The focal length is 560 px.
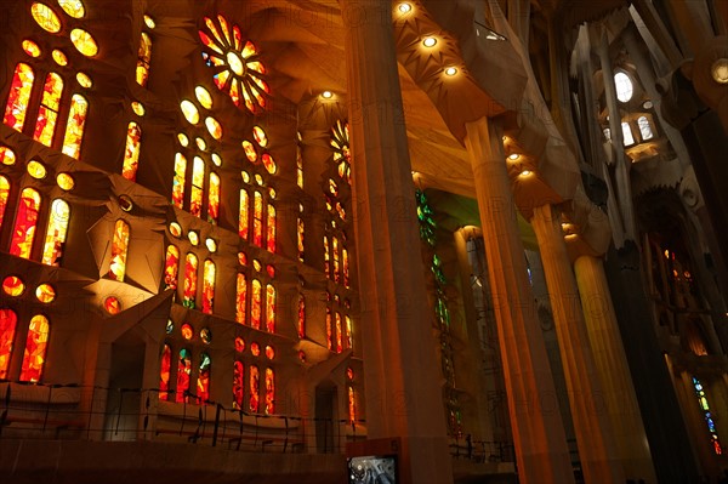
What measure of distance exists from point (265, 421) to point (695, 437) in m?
25.7

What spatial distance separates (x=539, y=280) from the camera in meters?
27.7

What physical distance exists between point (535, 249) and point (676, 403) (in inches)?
353

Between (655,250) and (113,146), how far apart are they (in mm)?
31622

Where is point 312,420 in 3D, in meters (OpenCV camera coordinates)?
(-1.26, 4.36, 13.73)

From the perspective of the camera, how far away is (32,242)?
1027cm

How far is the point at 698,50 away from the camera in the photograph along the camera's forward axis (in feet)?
31.5

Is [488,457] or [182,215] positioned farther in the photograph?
[488,457]

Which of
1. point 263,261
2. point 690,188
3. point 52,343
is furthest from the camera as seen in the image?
point 690,188

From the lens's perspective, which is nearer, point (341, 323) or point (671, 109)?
point (671, 109)

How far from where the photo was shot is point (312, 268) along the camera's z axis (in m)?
17.1

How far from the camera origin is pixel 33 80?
1120 centimetres

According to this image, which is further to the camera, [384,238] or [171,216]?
[171,216]

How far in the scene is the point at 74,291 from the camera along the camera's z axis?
10414 millimetres

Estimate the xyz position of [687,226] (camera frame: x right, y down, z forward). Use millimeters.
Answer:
(18289, -892, 31766)

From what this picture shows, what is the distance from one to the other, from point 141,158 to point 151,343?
4586mm

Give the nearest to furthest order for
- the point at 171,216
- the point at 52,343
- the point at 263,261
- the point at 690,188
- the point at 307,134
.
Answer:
the point at 52,343 < the point at 171,216 < the point at 263,261 < the point at 307,134 < the point at 690,188

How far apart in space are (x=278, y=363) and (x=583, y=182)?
12.5 meters

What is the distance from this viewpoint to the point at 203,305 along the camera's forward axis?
13.3 meters

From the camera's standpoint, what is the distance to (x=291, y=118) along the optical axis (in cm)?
1855

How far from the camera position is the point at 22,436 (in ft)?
28.3

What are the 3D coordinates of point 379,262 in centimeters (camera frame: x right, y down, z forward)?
(19, 26, 698)

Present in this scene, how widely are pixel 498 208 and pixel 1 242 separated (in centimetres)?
917
